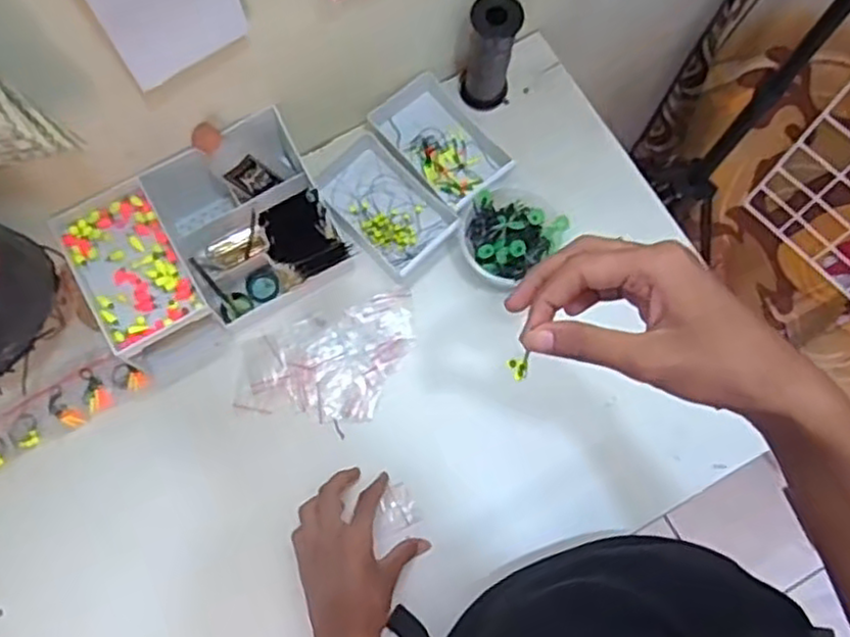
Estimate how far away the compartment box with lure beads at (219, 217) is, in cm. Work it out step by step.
Edge pixels: (82, 297), (307, 178)
True span ~ 24.1 cm
Span in pixels = sqrt((307 - 82)**2 + (297 - 178)**2) = 255 px
Focal length ~ 720 px
Depth = focal length * true span / span in pixels = 720 * 24.1 / 255 = 68.0 cm
